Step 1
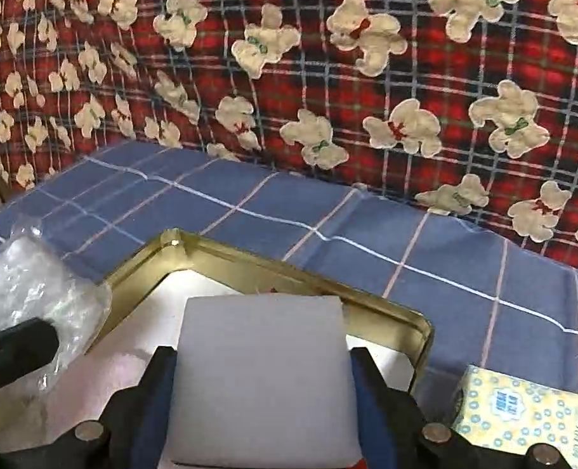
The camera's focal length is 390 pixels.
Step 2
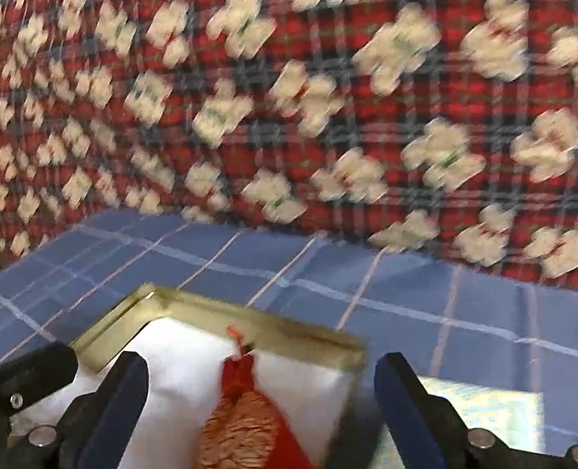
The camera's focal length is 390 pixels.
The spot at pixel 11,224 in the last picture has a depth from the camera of 75.2 centimeters.
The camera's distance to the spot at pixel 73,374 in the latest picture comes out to 13.4 centimeters.
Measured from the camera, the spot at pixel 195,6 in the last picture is 36.5 centimeters away.
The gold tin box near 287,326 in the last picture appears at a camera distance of 27.2 centimeters.
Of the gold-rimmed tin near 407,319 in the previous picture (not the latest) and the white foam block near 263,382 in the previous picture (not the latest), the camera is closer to the white foam block.
